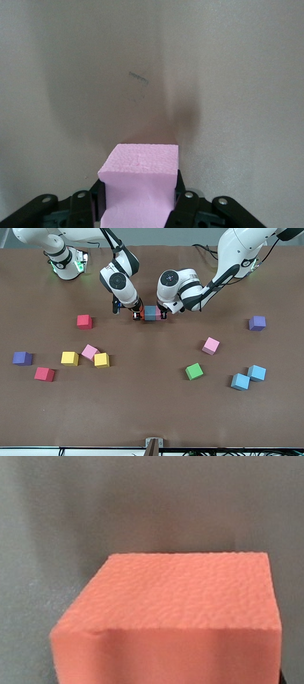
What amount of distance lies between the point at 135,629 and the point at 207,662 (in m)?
0.020

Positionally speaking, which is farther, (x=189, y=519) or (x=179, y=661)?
(x=189, y=519)

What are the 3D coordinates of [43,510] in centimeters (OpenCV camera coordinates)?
(-3.9, -2.2, 16.7)

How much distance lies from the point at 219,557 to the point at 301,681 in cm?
7.5

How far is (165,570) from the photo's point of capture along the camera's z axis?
0.494 feet

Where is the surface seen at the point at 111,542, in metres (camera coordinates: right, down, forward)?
(-0.015, -0.011, 0.171)

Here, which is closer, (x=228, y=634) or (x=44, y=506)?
(x=228, y=634)

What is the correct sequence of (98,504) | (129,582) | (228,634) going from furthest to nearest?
(98,504) > (129,582) > (228,634)

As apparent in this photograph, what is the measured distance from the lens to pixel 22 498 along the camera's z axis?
0.541ft

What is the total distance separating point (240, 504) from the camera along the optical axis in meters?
0.165

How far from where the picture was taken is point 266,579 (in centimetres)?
13.9

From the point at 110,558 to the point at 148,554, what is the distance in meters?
0.015

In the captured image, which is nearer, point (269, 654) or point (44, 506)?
point (269, 654)

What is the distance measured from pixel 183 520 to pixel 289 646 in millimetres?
71

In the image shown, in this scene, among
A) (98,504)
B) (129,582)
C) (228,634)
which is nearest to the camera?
(228,634)

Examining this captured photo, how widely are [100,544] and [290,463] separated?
3.03 inches

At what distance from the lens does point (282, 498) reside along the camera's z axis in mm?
163

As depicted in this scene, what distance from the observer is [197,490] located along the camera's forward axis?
16.3cm

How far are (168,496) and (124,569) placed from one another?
0.032 m

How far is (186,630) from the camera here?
113mm

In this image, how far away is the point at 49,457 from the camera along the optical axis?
15.9 centimetres

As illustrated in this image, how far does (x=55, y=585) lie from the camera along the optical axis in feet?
0.583

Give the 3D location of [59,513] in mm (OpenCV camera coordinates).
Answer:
(-33, -21, 167)
